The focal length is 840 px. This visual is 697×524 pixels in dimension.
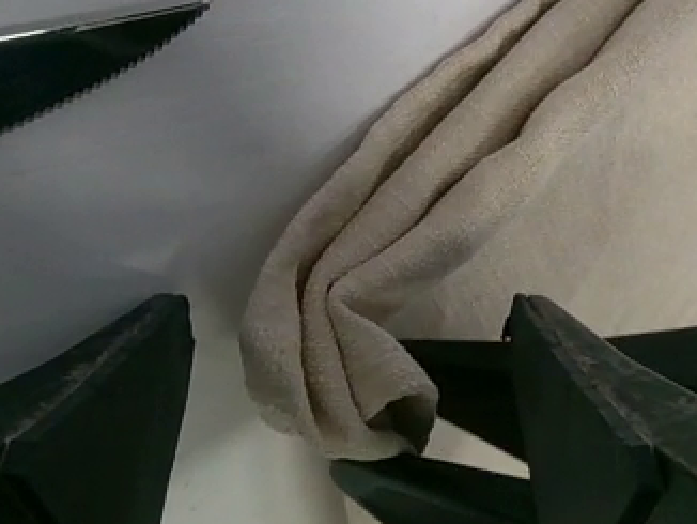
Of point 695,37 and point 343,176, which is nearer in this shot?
point 343,176

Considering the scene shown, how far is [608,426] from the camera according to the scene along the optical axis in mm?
89

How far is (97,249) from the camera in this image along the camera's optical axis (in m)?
0.14

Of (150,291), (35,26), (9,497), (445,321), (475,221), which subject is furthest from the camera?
(445,321)

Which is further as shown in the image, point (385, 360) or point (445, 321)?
point (445, 321)

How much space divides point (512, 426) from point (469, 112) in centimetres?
6.8

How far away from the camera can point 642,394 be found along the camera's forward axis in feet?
0.31

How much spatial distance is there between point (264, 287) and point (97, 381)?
0.06m

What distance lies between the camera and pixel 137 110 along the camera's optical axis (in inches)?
5.04

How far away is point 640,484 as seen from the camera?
7.8 centimetres

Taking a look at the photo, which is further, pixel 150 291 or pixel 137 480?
pixel 150 291

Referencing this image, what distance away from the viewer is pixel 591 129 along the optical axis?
0.20 metres

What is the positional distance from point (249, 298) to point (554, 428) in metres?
0.07

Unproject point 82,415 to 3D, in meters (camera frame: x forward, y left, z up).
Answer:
(0.099, 0.031, -0.018)

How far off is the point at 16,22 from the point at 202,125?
36 mm

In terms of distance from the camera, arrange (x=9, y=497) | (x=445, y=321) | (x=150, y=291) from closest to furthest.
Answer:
1. (x=9, y=497)
2. (x=150, y=291)
3. (x=445, y=321)

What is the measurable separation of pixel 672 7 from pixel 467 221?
0.08m

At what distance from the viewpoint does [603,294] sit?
10.38 inches

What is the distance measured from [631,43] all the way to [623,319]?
0.408 ft

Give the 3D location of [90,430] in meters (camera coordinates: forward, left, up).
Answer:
(0.103, 0.031, -0.020)

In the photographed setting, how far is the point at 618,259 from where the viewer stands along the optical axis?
0.26 meters

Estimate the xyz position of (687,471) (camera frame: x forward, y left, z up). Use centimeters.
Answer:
(7.1, -2.9, -1.8)

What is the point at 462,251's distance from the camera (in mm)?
179
